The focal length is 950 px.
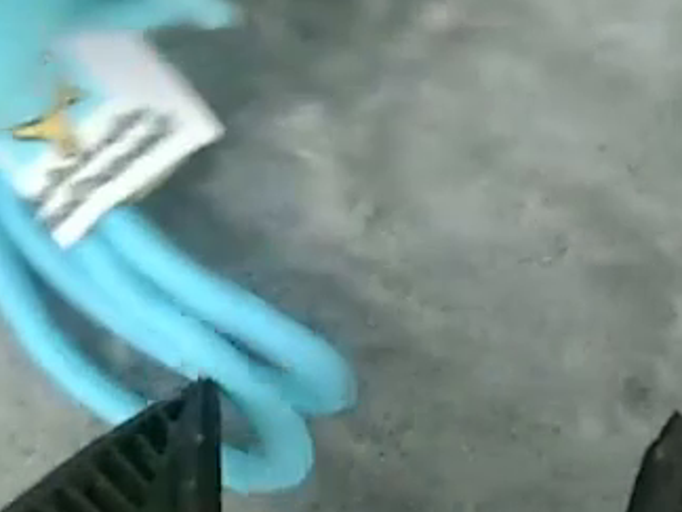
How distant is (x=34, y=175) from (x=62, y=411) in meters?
0.035

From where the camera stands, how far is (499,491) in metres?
0.142

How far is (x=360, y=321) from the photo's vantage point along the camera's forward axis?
0.456ft

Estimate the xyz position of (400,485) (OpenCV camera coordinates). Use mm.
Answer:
(9, 34, 141)

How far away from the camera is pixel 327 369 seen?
13.4 centimetres

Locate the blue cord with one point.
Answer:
(146, 289)

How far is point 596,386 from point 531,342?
1.2 cm

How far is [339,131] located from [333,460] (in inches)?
1.90

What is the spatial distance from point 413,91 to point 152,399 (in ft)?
0.193

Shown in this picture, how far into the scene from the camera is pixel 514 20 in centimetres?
13.8

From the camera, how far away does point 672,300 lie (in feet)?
0.466

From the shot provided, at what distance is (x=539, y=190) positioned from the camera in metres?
0.140

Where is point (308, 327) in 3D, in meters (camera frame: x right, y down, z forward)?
(-0.005, 0.010, 0.138)

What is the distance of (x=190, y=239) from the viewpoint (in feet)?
0.448

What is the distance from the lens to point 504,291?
14.0 centimetres
